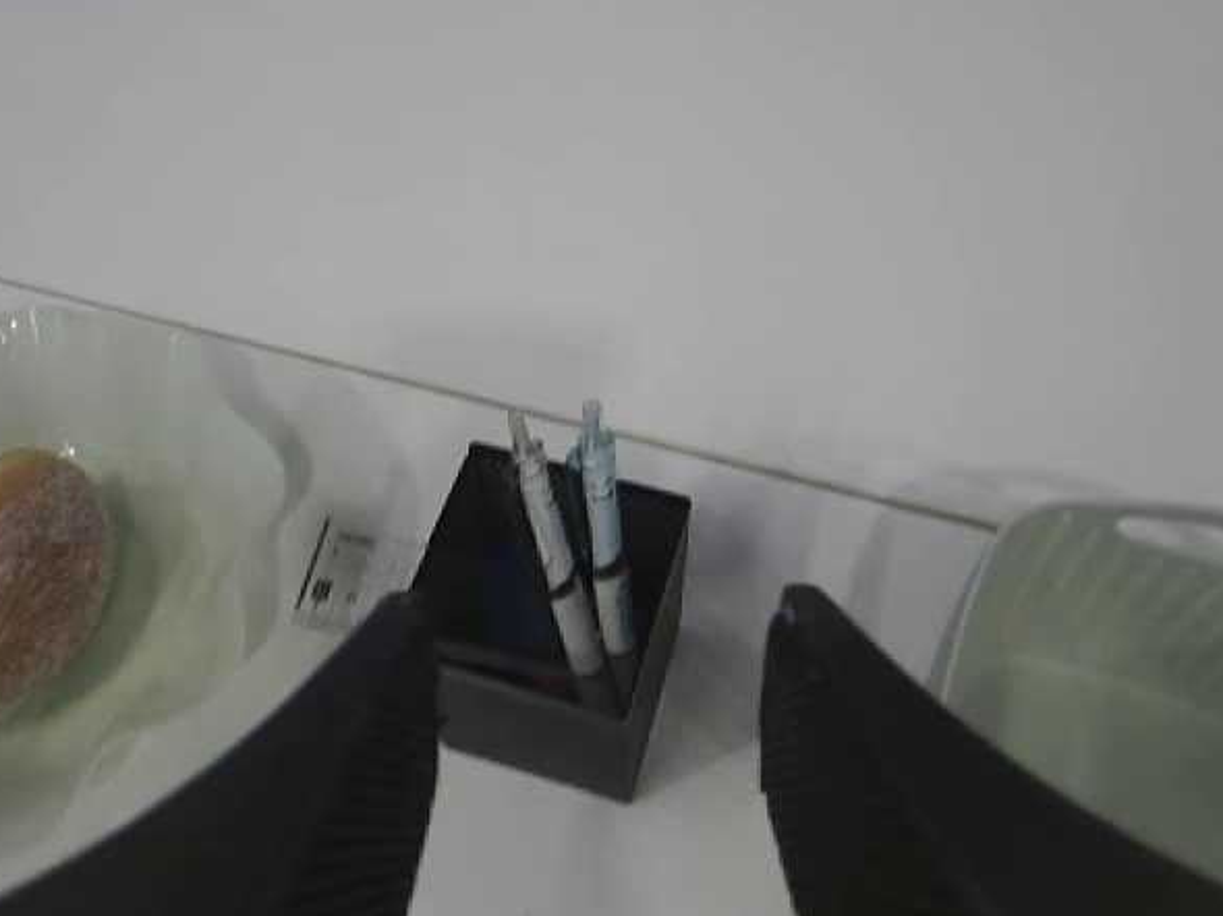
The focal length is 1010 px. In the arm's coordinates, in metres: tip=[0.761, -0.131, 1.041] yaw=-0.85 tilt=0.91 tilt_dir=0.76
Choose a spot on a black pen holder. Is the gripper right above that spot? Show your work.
Black pen holder: at (558, 711)
Going straight down, the gripper lands at: (617, 827)
Error right in the picture ≈ -0.016 m
Error up in the picture ≈ 0.022 m
Picture right, in the arm's axes = (cos(yaw), sin(yaw)) = (cos(-0.85), sin(-0.85)) = (0.660, -0.751)
Picture up, in the arm's axes = (-sin(yaw), cos(yaw)) = (0.751, 0.660)
Move = error right · picture right + error up · picture up = -0.016 · (0.660, -0.751) + 0.022 · (0.751, 0.660) = (0.006, 0.027) m
Target = tip + move = (0.761, -0.131) + (0.006, 0.027) = (0.767, -0.104) m
Distance to move = √(0.006² + 0.027²) = 0.028 m
Lined up (within 0.02 m)? 0.028 ≥ 0.02, so no
